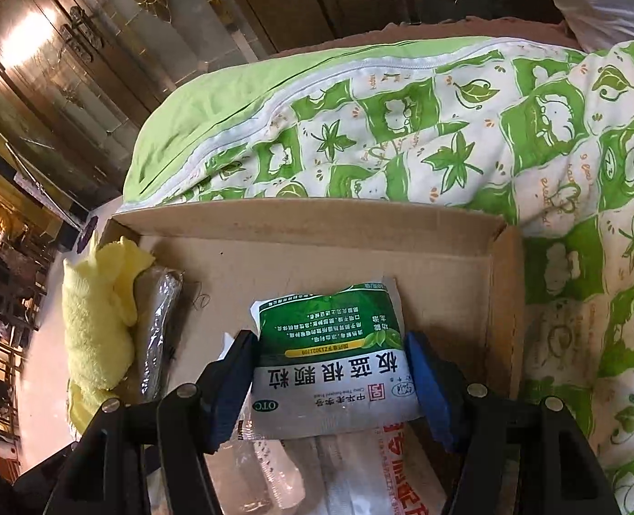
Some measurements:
Checking: how far is the green sachet at <329, 363> from the surface at <327, 238>?
Approximately 0.065 m.
Distance of the green sachet at <329, 363> from the lens?
Approximately 0.101 m.
If I'm looking through this camera, how far away is the surface at <257, 272>?
Approximately 0.159 m.
Can you tell if the surface at <390, 422> is more than 0.07 m away from the camera?
Yes.
How far from the camera would you say the surface at <385, 258> is?
Approximately 0.135 m.
How far away does the surface at <446, 322> sit from the point where this was shot?
Approximately 0.113 m.
